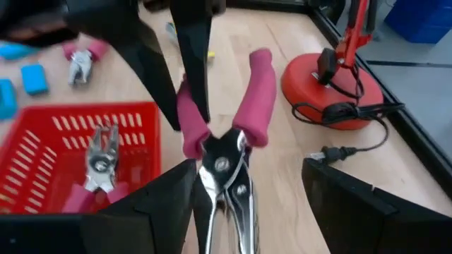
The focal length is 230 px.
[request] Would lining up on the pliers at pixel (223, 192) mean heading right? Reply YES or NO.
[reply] NO
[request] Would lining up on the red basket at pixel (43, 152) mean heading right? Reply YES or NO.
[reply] NO
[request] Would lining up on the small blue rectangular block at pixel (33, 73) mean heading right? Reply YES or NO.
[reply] NO
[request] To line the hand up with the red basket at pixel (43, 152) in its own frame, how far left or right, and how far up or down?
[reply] 17.7 cm to the left and 3.7 cm down
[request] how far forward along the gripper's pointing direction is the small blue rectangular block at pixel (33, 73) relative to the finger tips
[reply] about 18.8 cm
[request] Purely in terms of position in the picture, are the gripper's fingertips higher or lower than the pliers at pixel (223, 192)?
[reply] higher
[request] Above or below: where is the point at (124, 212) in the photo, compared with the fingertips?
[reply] below
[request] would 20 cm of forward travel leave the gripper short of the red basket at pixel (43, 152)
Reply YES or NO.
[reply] NO
